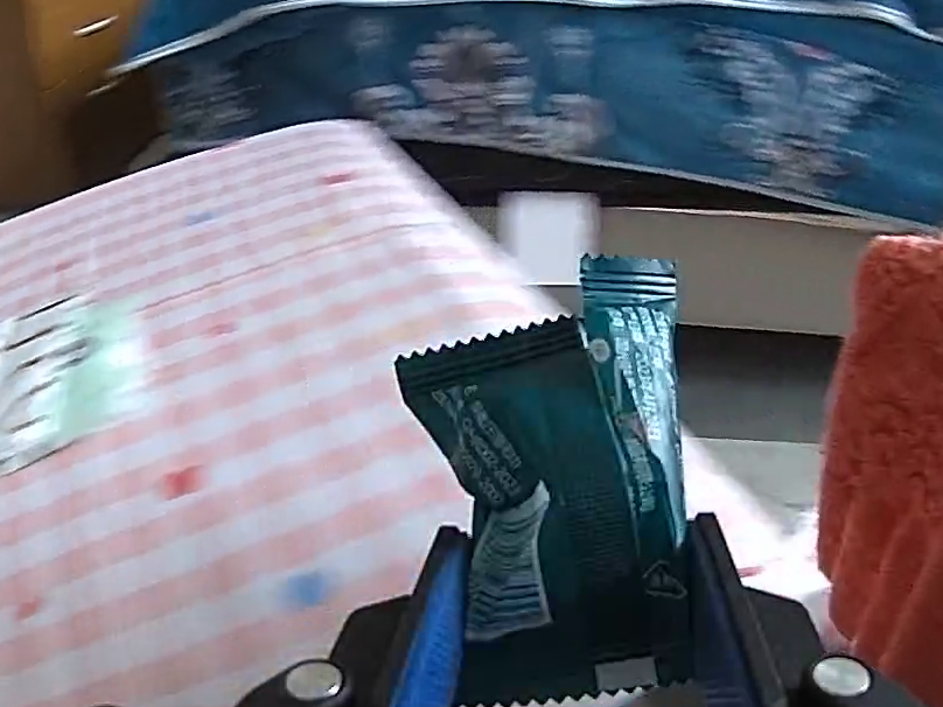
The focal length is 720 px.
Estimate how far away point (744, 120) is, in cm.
60.8
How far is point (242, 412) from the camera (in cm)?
27.9
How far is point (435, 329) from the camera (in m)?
0.33
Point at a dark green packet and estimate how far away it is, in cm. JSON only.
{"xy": [560, 609], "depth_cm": 10.6}
